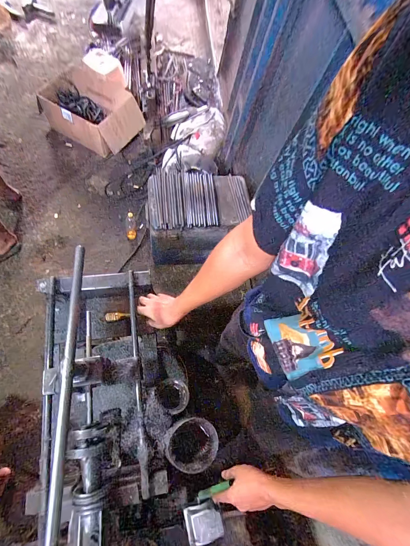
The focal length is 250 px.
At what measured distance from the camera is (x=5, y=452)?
0.92m

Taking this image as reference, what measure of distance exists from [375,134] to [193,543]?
2.464ft

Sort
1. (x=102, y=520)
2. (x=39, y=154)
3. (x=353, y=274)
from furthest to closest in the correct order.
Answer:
(x=39, y=154) → (x=102, y=520) → (x=353, y=274)

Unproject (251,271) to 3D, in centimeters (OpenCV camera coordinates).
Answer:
(7.1, 0.4, 43.7)

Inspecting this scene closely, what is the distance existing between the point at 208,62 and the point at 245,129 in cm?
137.7

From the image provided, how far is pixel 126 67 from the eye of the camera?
6.689ft

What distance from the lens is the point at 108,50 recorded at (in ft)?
7.17

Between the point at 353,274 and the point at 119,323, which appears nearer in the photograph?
the point at 353,274

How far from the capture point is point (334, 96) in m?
0.25

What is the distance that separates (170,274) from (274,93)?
0.99 metres

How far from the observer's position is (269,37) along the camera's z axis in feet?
3.87

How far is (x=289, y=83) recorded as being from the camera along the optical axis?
4.319 ft

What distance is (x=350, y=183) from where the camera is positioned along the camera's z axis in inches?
9.73

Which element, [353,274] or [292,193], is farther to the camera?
[292,193]

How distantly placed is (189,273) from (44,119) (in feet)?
5.28

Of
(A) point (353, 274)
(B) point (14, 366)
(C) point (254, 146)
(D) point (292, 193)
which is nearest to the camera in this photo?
(A) point (353, 274)

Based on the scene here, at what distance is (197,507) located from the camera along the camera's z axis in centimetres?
51.9

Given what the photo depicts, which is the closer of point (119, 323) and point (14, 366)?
point (119, 323)

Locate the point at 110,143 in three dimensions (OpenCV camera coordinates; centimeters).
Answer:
(-65.2, -83.9, 173.2)

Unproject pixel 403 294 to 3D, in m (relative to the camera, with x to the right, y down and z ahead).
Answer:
(0.146, 0.020, 0.211)

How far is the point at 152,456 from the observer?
50.3 centimetres

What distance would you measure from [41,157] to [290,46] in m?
1.49

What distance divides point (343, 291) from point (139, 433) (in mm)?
499
